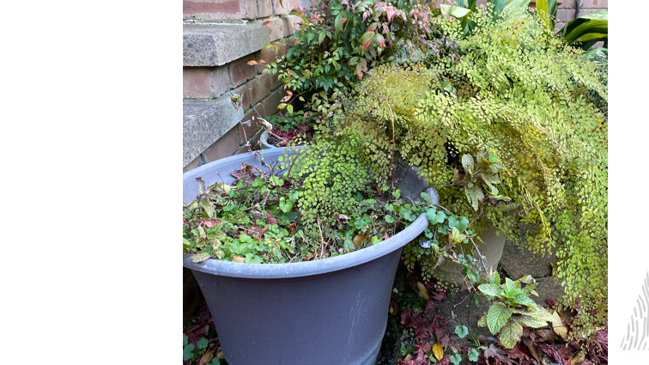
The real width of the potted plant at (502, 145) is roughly 75.8 cm.
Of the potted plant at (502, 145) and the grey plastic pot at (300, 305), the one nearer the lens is the grey plastic pot.
